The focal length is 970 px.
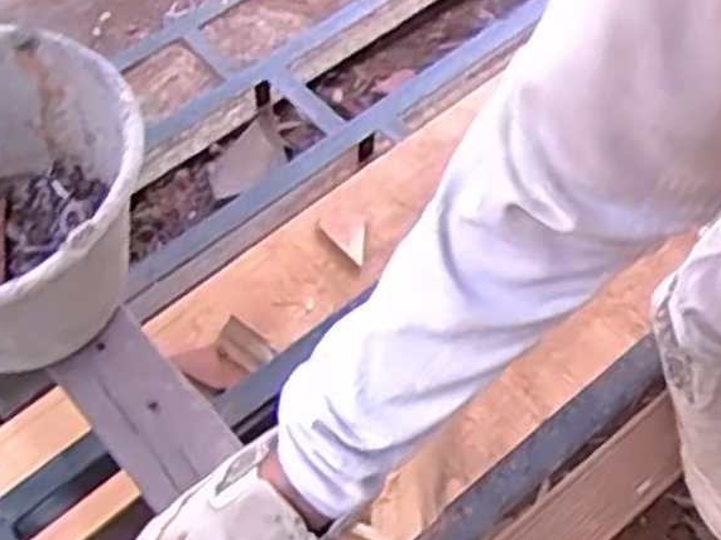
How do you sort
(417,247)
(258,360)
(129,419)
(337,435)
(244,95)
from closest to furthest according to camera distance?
(417,247) < (337,435) < (129,419) < (258,360) < (244,95)

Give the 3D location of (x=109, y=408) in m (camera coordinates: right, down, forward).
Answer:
(-0.216, 0.119, 0.824)

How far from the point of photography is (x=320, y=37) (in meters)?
1.810

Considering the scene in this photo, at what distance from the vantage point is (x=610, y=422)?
39.69 inches

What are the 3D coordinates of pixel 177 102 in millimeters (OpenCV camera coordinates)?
(-332, -303, 1737)

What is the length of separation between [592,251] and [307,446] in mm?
260

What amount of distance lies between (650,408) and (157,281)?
0.683m

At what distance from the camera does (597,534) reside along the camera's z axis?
35.47 inches

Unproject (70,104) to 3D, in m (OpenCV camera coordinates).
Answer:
(-0.249, -0.143, 0.818)

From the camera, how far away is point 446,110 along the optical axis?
1588 mm

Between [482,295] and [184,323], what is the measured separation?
2.344 feet

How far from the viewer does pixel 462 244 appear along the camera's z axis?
602 millimetres

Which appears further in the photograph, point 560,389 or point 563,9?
point 560,389

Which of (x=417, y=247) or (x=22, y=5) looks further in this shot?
(x=22, y=5)

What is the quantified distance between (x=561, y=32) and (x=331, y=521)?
41.0 centimetres

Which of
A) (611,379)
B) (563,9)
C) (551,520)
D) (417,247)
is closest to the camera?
(563,9)

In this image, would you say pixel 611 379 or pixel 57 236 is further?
pixel 611 379

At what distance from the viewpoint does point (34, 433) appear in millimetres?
1153

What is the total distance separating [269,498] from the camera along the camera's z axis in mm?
720

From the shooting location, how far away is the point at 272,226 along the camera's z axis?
4.792 feet

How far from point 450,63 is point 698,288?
0.838 meters

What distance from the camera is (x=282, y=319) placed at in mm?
1263

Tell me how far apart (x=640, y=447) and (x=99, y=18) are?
4.615ft
